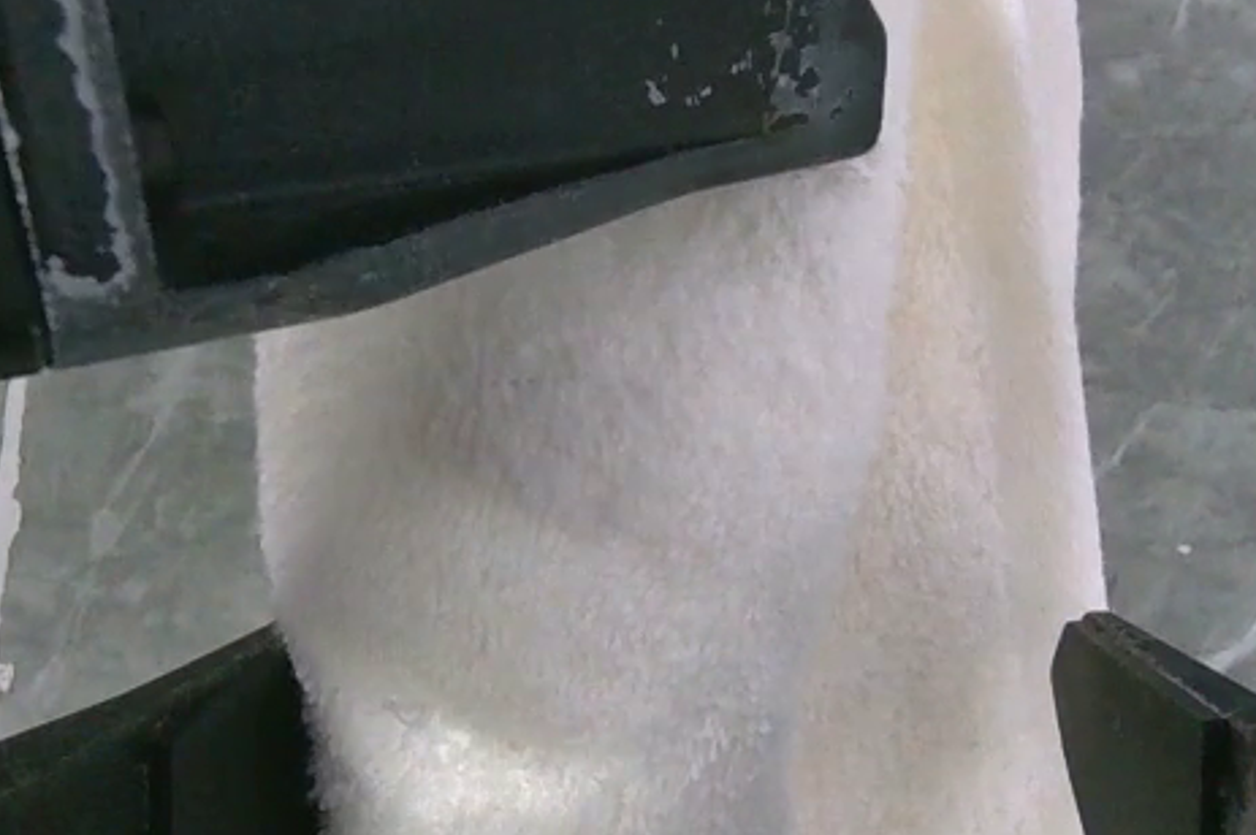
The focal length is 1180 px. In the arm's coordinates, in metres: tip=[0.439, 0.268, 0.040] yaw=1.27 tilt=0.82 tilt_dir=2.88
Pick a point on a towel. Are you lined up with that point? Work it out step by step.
Towel: pixel (679, 451)
Spot straight below the gripper: (708, 641)
Offset right in the picture ≈ 0.000 m
Offset up in the picture ≈ 0.025 m
Picture right, in the arm's axes = (cos(yaw), sin(yaw)) = (cos(1.27), sin(1.27)) = (0.296, 0.955)
Picture up, in the arm's axes = (-sin(yaw), cos(yaw)) = (-0.955, 0.296)
Move = offset right × picture right + offset up × picture up = 0.000 × (0.296, 0.955) + 0.025 × (-0.955, 0.296) = (-0.024, 0.007) m
Target = tip + move = (0.439, 0.268) + (-0.024, 0.007) = (0.415, 0.275) m
Length of the move = √((-0.024)² + 0.007²) = 0.025 m
Lined up (within 0.02 m)? 0.025 ≥ 0.02, so no
